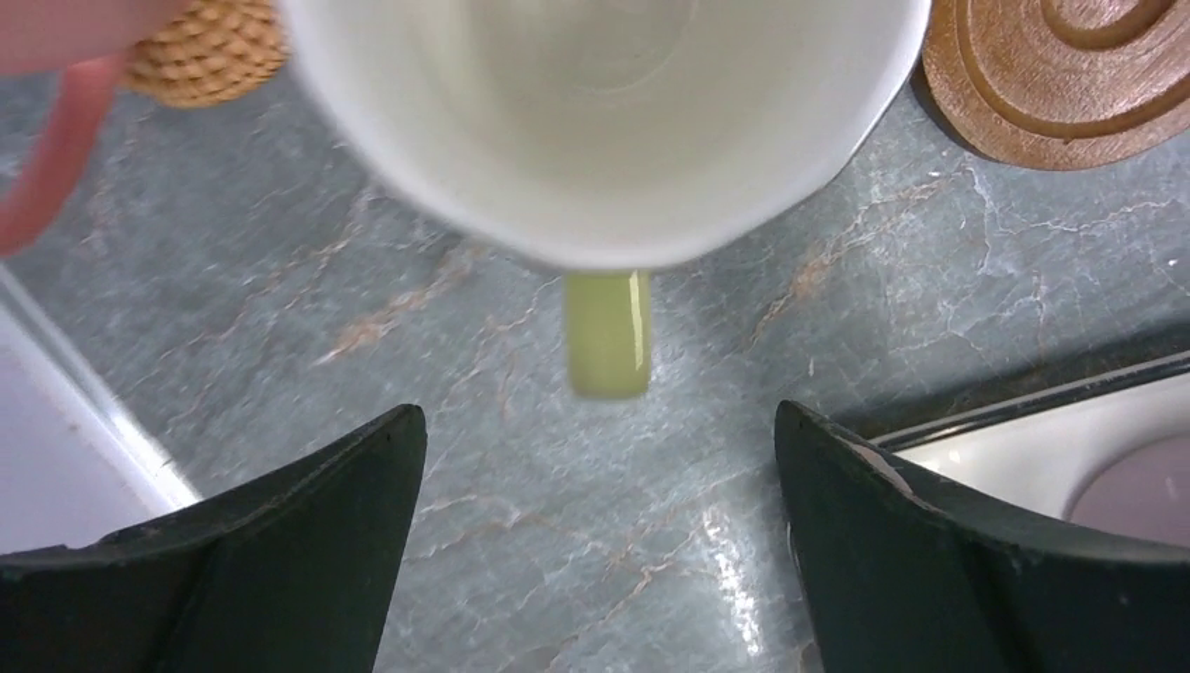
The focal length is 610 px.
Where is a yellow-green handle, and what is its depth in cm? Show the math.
Location: (606, 334)
Edge pixels: (566, 335), (650, 335)
Span in pixels = 650 - 566 = 84 px
Physical span ~ 1.5 cm
Depth = focal length * physical span / span in pixels = 610 * 1.5 / 84 = 10.9 cm
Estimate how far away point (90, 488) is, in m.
0.26
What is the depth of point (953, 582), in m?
0.07
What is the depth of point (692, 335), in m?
0.23
